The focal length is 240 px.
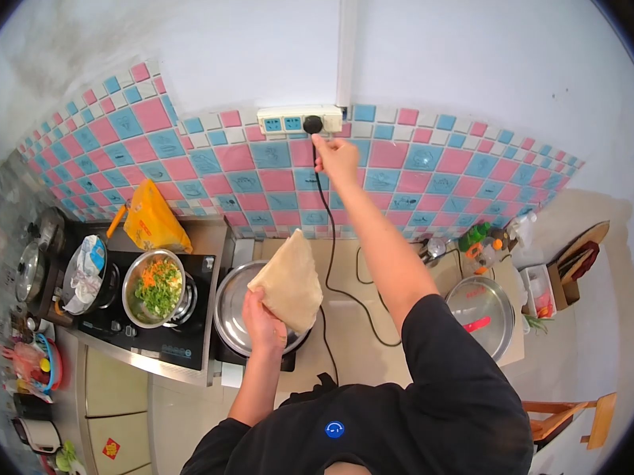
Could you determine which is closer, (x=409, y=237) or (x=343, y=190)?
(x=343, y=190)

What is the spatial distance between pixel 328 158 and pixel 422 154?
30.0 cm

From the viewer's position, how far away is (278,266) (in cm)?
41.4

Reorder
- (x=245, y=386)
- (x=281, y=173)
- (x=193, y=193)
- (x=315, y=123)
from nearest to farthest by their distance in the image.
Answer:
(x=245, y=386) → (x=315, y=123) → (x=281, y=173) → (x=193, y=193)

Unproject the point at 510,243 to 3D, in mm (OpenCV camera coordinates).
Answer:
(1090, 32, 1051)

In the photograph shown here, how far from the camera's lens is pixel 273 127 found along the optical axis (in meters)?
0.474

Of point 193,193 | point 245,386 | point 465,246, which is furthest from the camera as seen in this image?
point 465,246

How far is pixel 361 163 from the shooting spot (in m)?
0.624

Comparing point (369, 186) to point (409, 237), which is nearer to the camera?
point (369, 186)

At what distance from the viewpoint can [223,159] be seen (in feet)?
1.950

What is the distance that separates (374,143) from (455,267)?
0.775m

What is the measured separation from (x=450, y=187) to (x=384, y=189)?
0.751ft

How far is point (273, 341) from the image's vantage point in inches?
14.26

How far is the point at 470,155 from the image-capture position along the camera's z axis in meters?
0.561

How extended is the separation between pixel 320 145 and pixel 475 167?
503 mm

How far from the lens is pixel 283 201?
801 mm

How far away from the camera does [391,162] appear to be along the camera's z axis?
0.617 meters

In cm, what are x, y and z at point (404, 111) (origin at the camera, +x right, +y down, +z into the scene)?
(19.5, -28.0, 46.3)

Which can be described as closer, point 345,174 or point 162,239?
point 345,174

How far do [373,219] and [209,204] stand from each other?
2.105ft

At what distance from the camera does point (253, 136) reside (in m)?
0.534

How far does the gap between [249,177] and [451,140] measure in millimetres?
565

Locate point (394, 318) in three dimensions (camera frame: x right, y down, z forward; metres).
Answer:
(0.119, 0.124, 0.346)
